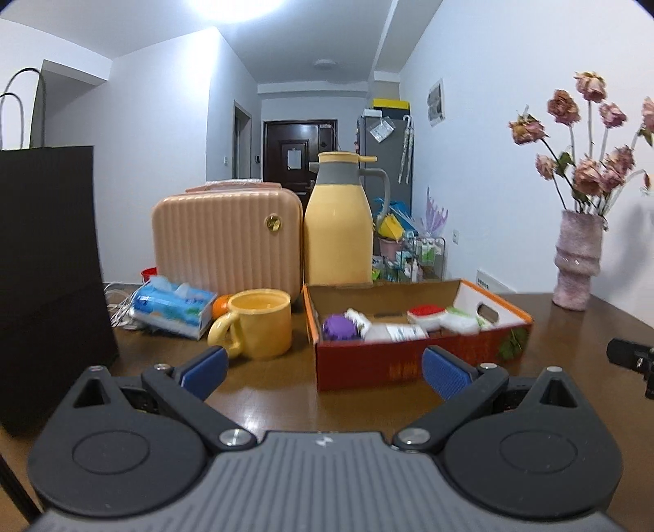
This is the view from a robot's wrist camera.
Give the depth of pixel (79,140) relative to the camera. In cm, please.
241.8 cm
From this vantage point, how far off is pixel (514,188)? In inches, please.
47.1 in
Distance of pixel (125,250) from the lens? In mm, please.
2749 mm
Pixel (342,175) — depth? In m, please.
0.560 m
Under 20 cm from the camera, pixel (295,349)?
no
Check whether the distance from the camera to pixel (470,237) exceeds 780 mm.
yes
